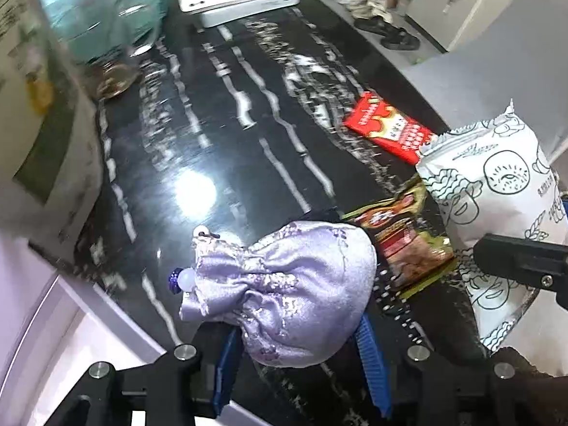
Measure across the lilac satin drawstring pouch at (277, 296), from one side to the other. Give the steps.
Physical size ≈ 4.7 cm
Edges: (277, 230), (277, 366)
Apparent size = 366 − 230 = 136 px
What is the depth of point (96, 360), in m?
0.213
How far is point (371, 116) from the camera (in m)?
0.323
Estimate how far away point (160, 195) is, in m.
0.271
